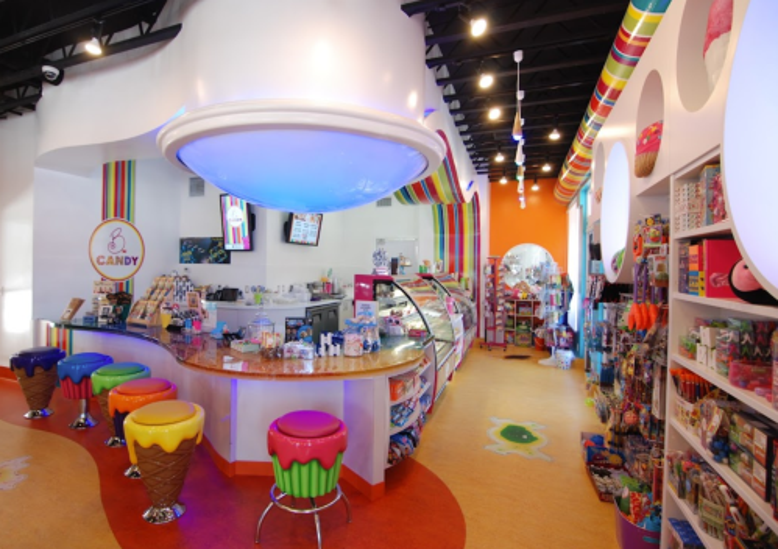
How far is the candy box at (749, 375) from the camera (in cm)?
168.1
